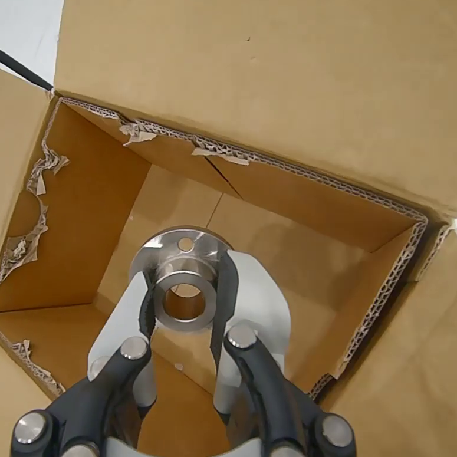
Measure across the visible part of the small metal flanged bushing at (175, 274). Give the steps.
True size ≈ 4.7 cm
Edge pixels: (164, 325), (187, 227)
Apparent size = √((187 − 164)² + (325 − 227)²) = 101 px
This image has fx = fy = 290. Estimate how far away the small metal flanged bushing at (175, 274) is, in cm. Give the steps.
Distance from the camera = focal length × true size / apparent size = 290 × 4.7 / 101 = 13.5 cm
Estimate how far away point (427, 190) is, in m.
0.126
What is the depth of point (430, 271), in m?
0.131
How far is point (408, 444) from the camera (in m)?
0.127
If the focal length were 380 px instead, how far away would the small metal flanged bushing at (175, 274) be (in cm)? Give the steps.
Distance from the camera = focal length × true size / apparent size = 380 × 4.7 / 101 = 17.7 cm
